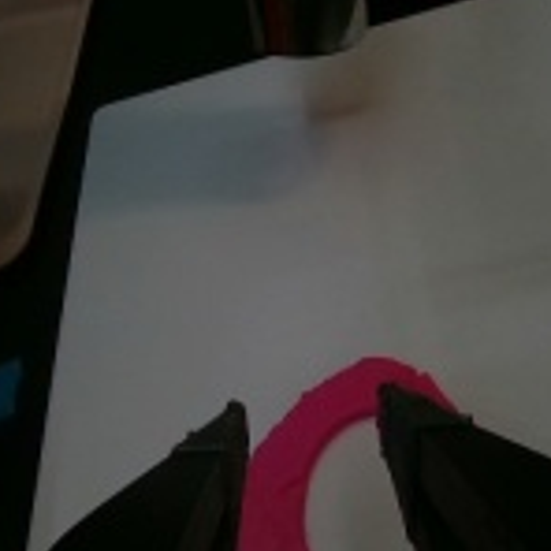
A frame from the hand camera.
Input: How much is the distance from the spot at pixel [389, 109] to the spot at pixel [169, 240], in inches? Reply in plain English.
Output: roughly 5.1in
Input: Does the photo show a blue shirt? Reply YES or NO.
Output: NO
Input: Is a white board in the frame? Reply YES or NO.
Output: YES
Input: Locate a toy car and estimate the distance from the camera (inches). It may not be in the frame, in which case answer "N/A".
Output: N/A
